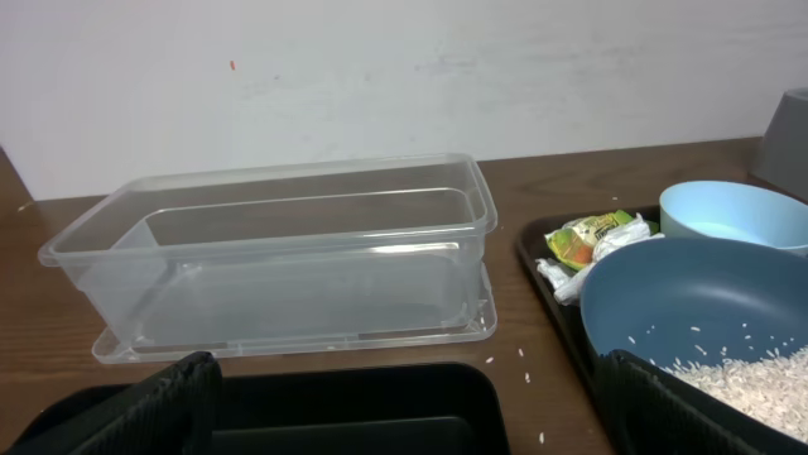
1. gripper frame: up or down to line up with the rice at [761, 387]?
Down.
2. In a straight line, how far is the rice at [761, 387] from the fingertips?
About 0.283 meters.
